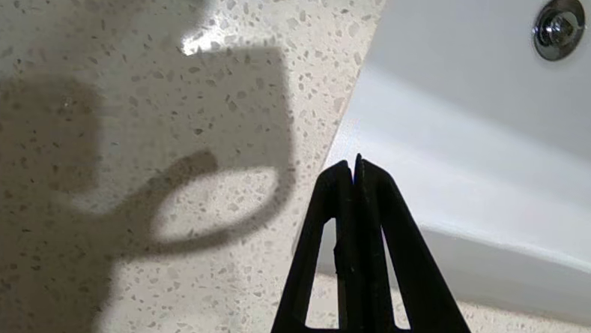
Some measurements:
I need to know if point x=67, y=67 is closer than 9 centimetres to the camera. No.
